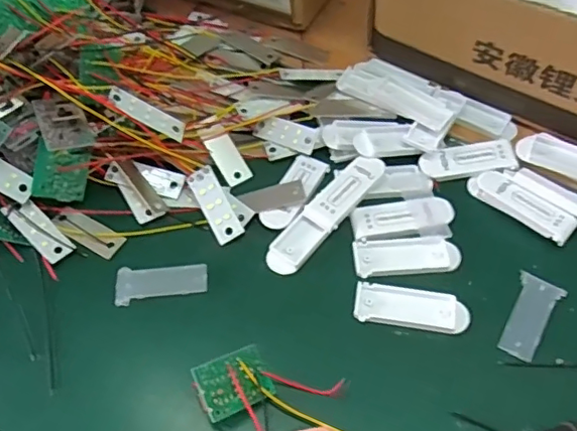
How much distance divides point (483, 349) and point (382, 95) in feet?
0.548

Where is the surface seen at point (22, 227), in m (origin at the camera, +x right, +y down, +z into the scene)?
(-0.150, 0.007, 0.324)

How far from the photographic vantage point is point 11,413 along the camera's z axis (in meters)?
0.277

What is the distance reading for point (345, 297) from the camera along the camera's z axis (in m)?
0.304

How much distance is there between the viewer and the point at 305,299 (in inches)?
12.06

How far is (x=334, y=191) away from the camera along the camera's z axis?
1.090ft

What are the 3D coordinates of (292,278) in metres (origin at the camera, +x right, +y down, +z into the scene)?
(0.002, 0.034, 0.313)

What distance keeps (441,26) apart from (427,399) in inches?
8.50

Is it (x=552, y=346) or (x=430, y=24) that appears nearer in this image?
(x=552, y=346)

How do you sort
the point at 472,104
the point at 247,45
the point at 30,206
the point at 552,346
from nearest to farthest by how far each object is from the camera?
1. the point at 552,346
2. the point at 30,206
3. the point at 472,104
4. the point at 247,45

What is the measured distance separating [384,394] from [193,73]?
0.773ft

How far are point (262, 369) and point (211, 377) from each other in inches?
1.06

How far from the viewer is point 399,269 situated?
1.028ft

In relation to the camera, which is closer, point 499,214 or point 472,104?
point 499,214

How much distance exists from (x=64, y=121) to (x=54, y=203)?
0.050m

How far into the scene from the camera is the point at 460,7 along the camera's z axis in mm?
324

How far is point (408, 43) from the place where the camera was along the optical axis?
37.4cm

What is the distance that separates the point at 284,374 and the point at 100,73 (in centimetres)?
20.4

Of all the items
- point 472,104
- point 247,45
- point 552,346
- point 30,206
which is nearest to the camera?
point 552,346

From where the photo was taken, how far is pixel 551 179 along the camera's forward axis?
342 millimetres

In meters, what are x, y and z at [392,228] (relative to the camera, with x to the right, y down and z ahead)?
(0.059, 0.007, 0.325)

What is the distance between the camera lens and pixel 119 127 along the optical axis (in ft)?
1.058
